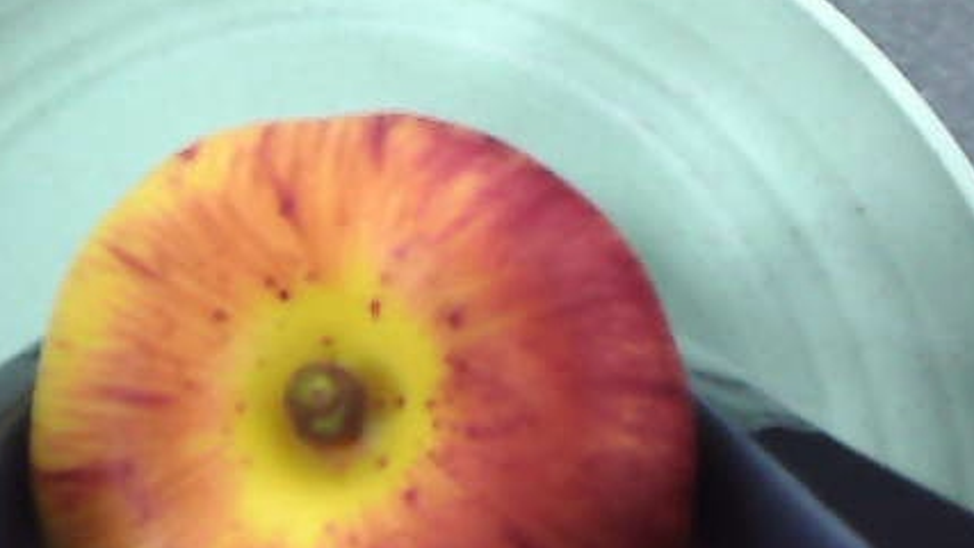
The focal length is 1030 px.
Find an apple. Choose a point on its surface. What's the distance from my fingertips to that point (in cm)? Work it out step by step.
Where the fingertips would meet: at (361, 348), depth ≈ 13.4 cm
Apple: at (361, 368), depth ≈ 8.9 cm
Forward = object depth - fingertip depth = 8.9 - 13.4 = -4.5 cm
Right of the fingertips ≈ 0.0 cm
Down from the fingertips ≈ -0.7 cm
Distance = √(forward² + right² + down²) = √((-4.5)² + 0.0² + (-0.7)²) = 4.6 cm
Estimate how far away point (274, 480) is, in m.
0.086
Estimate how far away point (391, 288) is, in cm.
9.0
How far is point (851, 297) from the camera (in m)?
0.159
